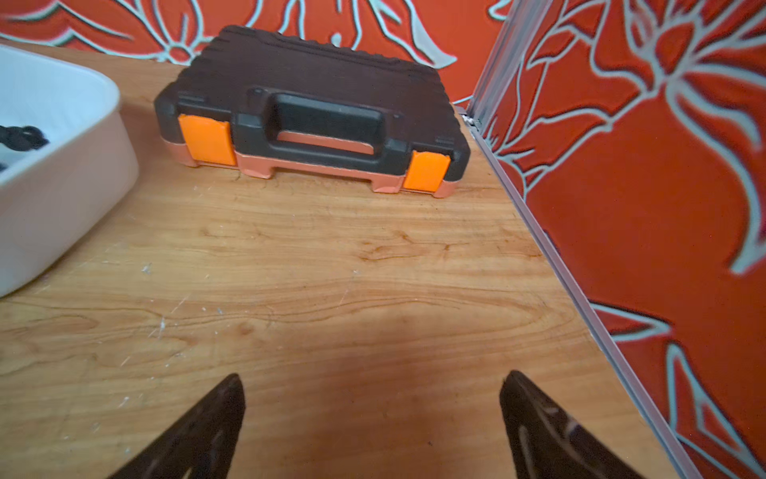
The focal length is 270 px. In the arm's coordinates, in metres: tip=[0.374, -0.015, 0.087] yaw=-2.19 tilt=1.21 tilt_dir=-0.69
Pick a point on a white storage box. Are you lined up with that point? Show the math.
White storage box: pixel (65, 182)
Going straight down, the gripper lands at: (350, 427)
Offset right in the image ≈ -0.180 m
Offset up in the image ≈ 0.095 m
Image right, in the arm's axes = (cos(yaw), sin(yaw)) = (cos(-2.19), sin(-2.19)) = (-0.580, -0.814)
Image up, in the arm's axes = (-sin(yaw), cos(yaw)) = (0.814, -0.580)
Move = offset right × image right + offset up × image up = -0.180 × (-0.580, -0.814) + 0.095 × (0.814, -0.580) = (0.182, 0.091) m
Goal = tip + move = (0.374, -0.015) + (0.182, 0.091) = (0.556, 0.076) m
Distance to move = √(0.182² + 0.091²) = 0.203 m
Lined up (within 0.02 m)? 0.203 ≥ 0.02, so no
